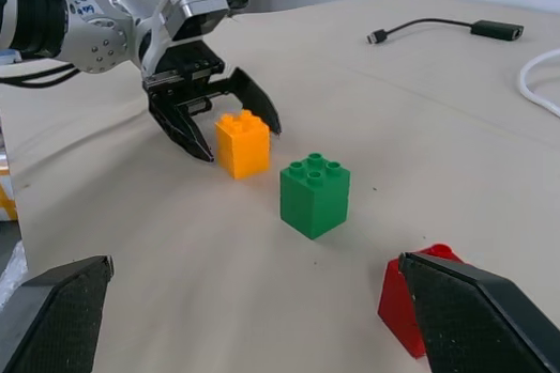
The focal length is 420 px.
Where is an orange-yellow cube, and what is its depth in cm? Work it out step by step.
Position in the image: (242, 154)
Endpoints: (243, 110), (243, 177)
Apparent size = 177 - 110 = 67 px
Actual size ≈ 5.1 cm
Depth = focal length * actual size / apparent size = 420 * 5.1 / 67 = 32.0 cm
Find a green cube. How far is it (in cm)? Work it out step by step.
Position in the image: (314, 184)
Endpoints: (315, 153), (315, 237)
Apparent size = 237 - 153 = 84 px
Actual size ≈ 5.5 cm
Depth = focal length * actual size / apparent size = 420 * 5.5 / 84 = 27.5 cm
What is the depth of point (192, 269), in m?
0.257
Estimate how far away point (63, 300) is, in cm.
7.5
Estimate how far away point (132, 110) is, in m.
0.456
